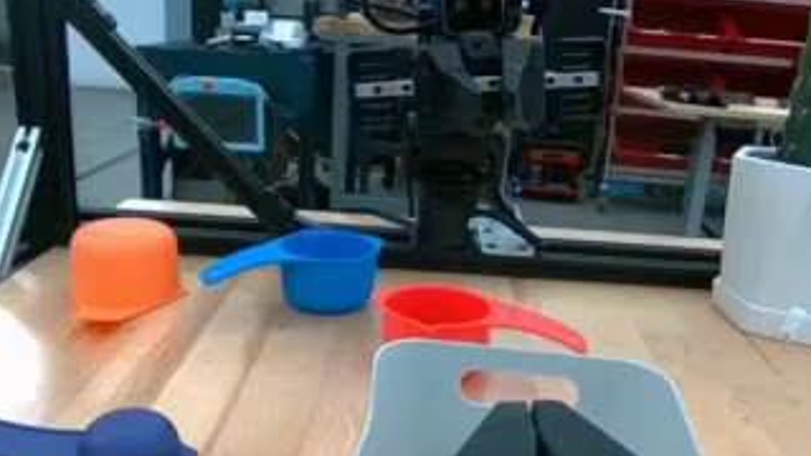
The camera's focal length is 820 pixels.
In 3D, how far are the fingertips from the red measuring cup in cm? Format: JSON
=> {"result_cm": 44.5}
